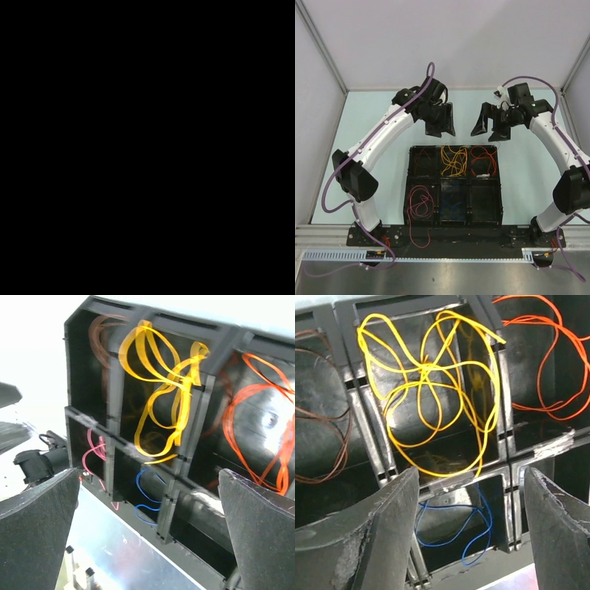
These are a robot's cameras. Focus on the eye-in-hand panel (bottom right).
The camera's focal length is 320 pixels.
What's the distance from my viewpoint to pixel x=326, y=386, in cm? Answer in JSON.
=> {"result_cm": 32.2}
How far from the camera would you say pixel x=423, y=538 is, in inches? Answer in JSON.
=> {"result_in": 17.5}
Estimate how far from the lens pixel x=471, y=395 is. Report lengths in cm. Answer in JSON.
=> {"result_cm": 35.1}
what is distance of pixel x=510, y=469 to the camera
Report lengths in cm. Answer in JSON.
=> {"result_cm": 33.2}
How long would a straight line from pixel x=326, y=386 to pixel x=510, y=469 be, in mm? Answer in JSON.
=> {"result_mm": 205}
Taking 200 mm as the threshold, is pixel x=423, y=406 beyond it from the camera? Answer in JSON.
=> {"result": true}
